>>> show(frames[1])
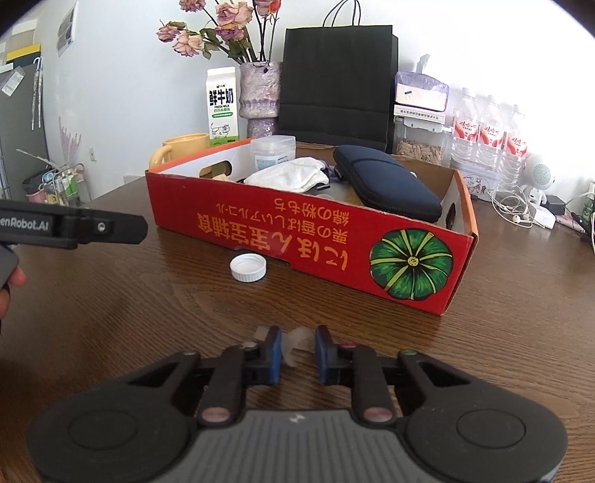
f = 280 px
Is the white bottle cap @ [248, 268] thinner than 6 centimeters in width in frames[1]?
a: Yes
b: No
a
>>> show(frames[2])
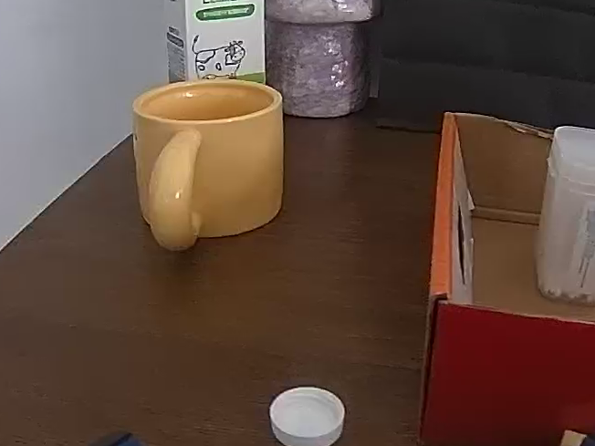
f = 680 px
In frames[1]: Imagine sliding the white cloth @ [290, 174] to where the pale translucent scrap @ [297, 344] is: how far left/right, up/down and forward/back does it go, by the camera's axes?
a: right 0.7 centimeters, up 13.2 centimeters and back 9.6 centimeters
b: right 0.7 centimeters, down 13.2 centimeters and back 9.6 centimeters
b
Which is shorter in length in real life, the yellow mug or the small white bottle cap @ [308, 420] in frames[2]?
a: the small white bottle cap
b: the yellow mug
a
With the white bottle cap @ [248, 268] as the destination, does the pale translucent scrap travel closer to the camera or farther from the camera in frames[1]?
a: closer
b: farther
b
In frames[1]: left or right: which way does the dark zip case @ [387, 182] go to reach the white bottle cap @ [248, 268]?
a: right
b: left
b
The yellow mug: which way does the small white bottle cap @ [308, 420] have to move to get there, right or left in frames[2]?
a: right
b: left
b
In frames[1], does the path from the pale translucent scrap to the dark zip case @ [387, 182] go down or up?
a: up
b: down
a
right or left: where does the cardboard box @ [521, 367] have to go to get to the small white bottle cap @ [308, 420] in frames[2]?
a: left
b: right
a
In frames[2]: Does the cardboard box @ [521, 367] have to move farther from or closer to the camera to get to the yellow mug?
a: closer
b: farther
b
